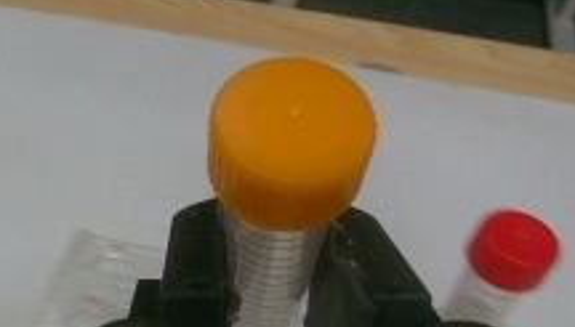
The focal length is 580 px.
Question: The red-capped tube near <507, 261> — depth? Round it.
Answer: Roughly 15 centimeters.

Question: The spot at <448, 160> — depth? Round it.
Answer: Roughly 37 centimeters.

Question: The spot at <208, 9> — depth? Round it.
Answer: Roughly 50 centimeters.

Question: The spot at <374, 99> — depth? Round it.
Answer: Roughly 40 centimeters.

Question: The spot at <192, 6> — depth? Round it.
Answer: Roughly 50 centimeters.

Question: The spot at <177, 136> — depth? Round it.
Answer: Roughly 35 centimeters.

